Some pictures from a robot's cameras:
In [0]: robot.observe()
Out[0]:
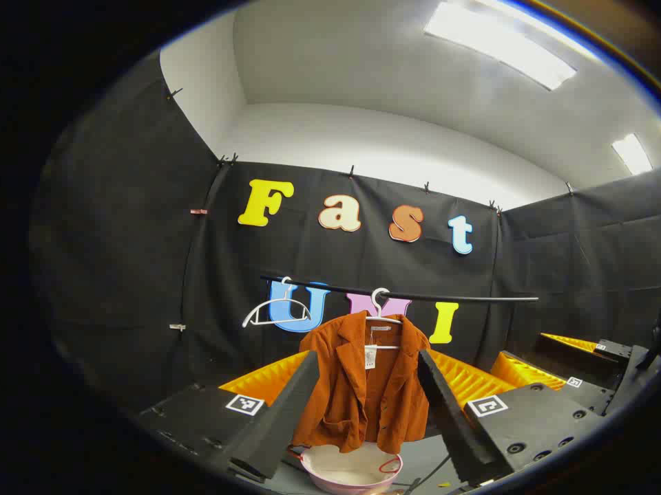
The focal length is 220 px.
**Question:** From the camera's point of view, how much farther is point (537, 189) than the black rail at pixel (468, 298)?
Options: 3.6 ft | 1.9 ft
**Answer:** 3.6 ft

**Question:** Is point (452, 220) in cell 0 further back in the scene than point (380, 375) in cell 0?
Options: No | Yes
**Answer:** Yes

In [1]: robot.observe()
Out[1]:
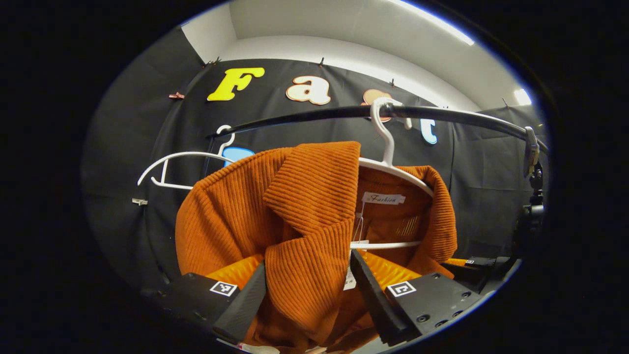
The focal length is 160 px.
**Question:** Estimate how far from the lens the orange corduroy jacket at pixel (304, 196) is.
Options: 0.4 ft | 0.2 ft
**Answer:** 0.4 ft

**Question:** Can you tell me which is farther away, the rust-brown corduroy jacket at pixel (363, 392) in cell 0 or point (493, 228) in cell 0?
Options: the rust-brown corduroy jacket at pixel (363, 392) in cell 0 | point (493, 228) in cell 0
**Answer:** point (493, 228) in cell 0

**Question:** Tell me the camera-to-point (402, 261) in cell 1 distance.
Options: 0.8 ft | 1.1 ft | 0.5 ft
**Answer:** 0.5 ft

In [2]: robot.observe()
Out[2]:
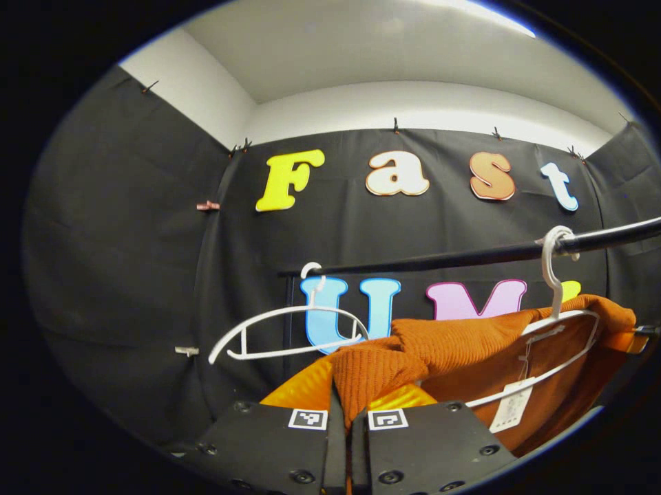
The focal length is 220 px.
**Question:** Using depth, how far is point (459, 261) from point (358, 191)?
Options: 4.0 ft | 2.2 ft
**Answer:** 2.2 ft

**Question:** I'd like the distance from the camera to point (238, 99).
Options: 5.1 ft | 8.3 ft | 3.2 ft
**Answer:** 5.1 ft

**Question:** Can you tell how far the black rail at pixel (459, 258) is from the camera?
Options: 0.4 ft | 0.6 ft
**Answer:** 0.6 ft

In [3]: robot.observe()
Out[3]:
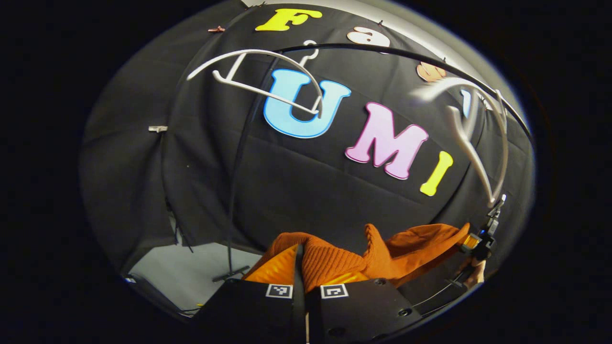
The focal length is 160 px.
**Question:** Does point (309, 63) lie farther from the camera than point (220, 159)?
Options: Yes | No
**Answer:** No

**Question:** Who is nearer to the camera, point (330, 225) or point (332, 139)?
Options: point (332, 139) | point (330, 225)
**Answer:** point (332, 139)

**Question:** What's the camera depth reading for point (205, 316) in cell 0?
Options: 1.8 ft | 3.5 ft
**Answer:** 3.5 ft

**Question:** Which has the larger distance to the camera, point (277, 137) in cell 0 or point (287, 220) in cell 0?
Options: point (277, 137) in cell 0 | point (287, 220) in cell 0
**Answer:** point (277, 137) in cell 0

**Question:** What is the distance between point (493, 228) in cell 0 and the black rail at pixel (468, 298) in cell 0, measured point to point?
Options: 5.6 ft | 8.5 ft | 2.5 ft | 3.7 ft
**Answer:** 3.7 ft

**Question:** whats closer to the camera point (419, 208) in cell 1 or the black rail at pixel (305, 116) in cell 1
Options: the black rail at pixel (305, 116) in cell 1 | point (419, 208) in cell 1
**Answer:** point (419, 208) in cell 1

